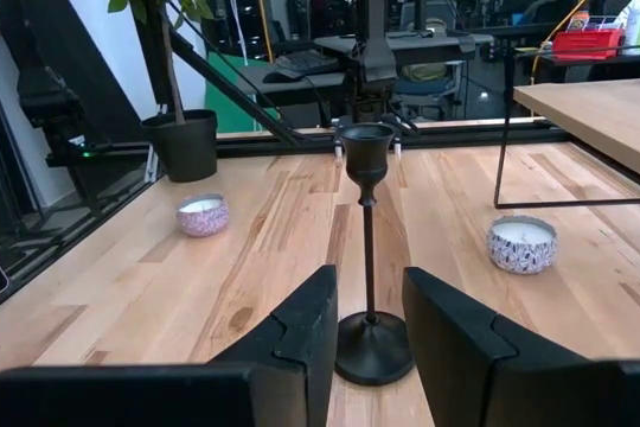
how far left or right do the fingers have to go to be in line with the white candle at (516,231)
(in m) Tell me briefly. Answer: Best guess: 0.159 meters right.
Gripper needs to go left or right to reach the blue-and-white patterned bowl at (520,256)? Tell me briefly. Answer: I'm going with right.
How much distance separates the camera from the white candle at (516,231) (m)? Tell me briefly. Answer: Somewhere near 0.373 meters.
